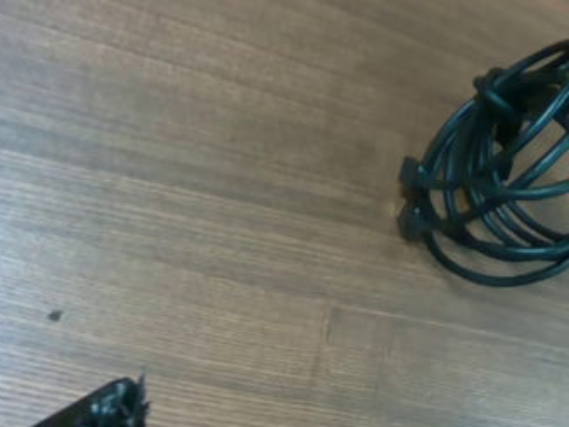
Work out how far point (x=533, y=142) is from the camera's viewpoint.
approximately 36.5 cm

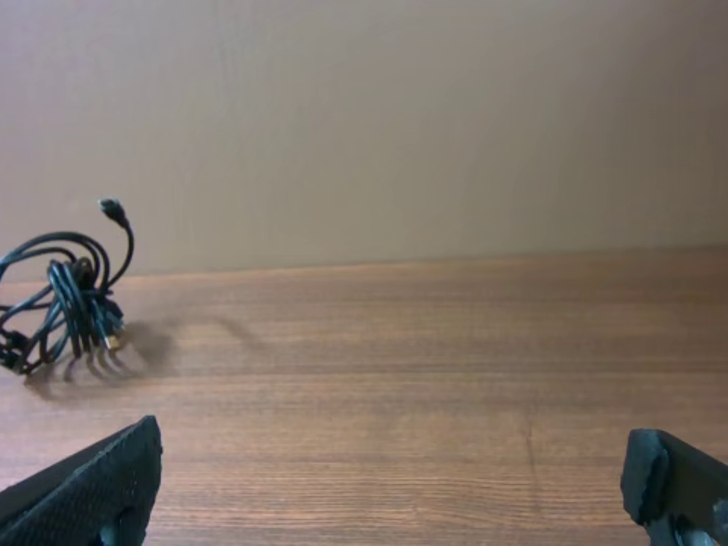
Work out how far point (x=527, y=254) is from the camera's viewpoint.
approximately 61.4 cm

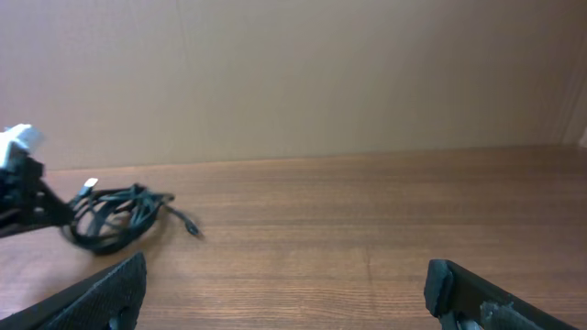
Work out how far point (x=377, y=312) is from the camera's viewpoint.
approximately 28.9 cm

